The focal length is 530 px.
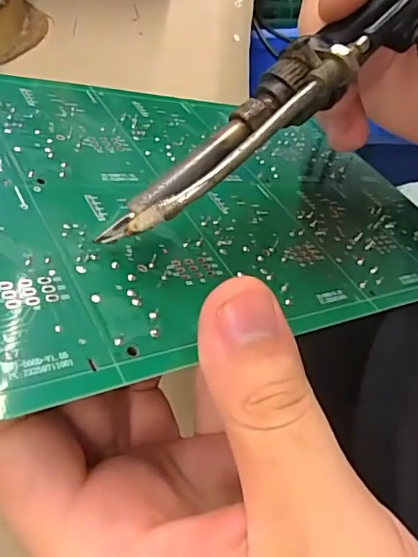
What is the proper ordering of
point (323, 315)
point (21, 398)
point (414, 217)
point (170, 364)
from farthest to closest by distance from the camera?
1. point (414, 217)
2. point (323, 315)
3. point (170, 364)
4. point (21, 398)

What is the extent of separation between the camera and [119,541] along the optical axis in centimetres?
12.4

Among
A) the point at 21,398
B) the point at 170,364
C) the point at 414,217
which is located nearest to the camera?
the point at 21,398

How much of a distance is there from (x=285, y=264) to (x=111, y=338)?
0.075 metres

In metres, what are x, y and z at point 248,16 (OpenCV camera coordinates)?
(0.032, -0.209, 0.401)

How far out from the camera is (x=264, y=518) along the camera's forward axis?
12.1 centimetres

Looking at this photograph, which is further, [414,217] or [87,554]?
[414,217]

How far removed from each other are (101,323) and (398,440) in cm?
24.7

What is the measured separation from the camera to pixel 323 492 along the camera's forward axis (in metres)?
0.118

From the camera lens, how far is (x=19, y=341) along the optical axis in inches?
4.55

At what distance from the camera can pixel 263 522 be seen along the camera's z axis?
121mm

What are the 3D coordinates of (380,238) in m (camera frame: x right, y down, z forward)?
(0.072, -0.019, 0.229)

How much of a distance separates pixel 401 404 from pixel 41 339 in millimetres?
257

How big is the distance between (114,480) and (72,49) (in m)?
0.354

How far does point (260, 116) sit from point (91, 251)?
0.203 feet

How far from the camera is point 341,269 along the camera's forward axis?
0.195 meters

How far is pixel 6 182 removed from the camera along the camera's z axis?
0.148 meters

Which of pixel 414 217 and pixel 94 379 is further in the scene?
pixel 414 217

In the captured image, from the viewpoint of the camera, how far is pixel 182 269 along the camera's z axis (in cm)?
15.5

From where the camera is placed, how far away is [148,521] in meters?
0.131

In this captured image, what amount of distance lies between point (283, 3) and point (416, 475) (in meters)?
0.784

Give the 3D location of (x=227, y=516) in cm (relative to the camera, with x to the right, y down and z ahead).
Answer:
(0.4, 5.3, 13.3)
